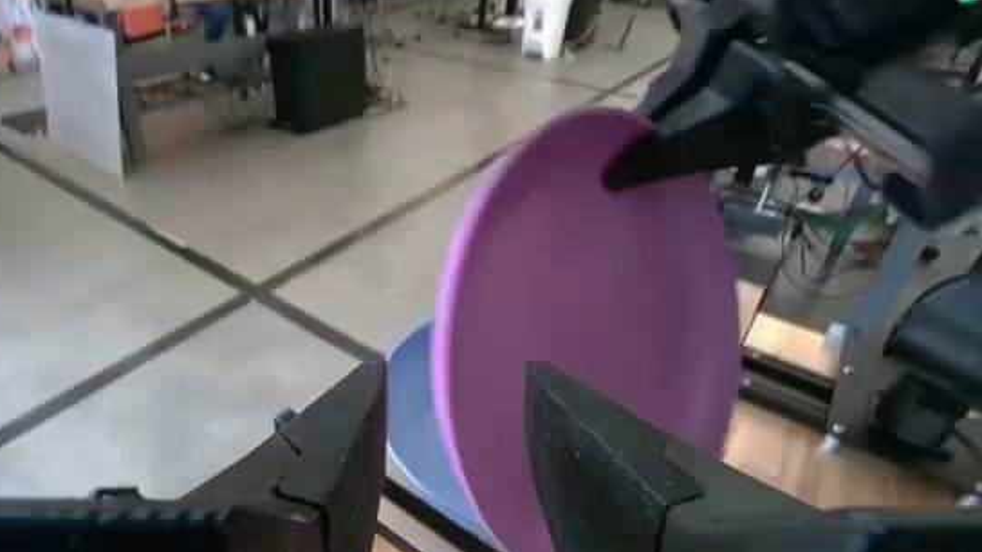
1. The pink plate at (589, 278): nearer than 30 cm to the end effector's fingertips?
yes
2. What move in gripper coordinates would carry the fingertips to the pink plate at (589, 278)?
right 7.2 cm, down 3.3 cm, forward 15.9 cm
